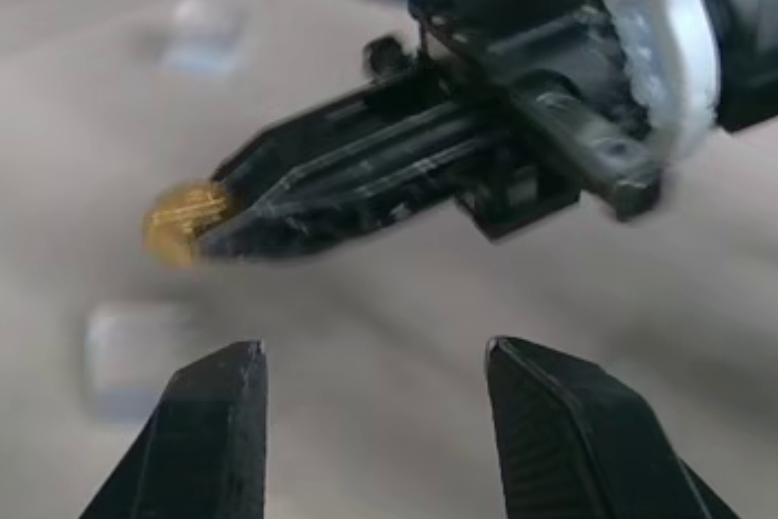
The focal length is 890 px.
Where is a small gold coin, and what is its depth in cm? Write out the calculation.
Location: (173, 220)
Edges: (158, 256), (208, 180)
Span in pixels = sqrt((208 - 158)^2 + (256 - 180)^2) = 91 px
Physical span: about 2.2 cm
Depth = focal length * physical span / span in pixels = 890 * 2.2 / 91 = 21.5 cm
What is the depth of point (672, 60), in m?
0.195
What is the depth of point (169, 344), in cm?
24.7
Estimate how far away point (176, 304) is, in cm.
27.1
